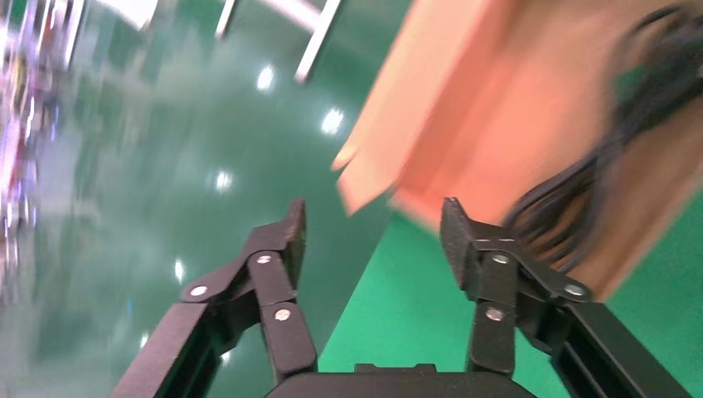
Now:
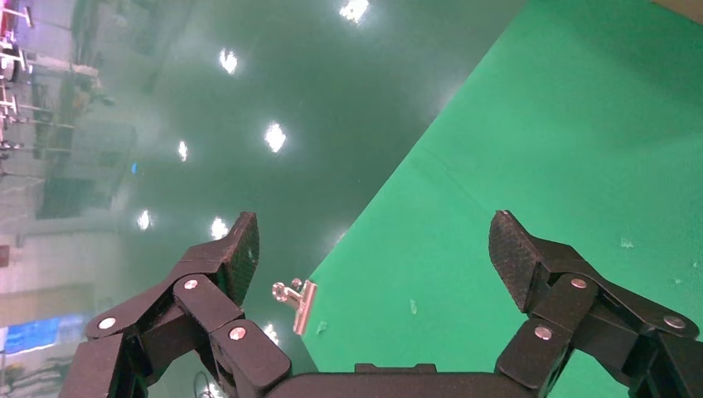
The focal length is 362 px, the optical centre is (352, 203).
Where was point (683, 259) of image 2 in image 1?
out of view
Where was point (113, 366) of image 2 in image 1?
on the gripper
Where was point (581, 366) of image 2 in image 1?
out of view
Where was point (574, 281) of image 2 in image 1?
on the gripper
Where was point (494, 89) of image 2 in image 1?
[383, 276]
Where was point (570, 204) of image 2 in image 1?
hidden
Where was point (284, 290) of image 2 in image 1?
out of view
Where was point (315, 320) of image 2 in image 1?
out of view
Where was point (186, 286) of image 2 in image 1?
on the gripper
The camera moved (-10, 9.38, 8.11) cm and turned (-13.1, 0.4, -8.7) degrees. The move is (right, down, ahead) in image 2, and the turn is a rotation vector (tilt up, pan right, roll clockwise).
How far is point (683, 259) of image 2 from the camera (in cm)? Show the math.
In image 1: out of view, so can't triangulate
Estimated depth ≈ 24.2 cm
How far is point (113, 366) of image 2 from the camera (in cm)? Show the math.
In image 1: it moves with the camera, so can't triangulate
Estimated depth ≈ 7.8 cm
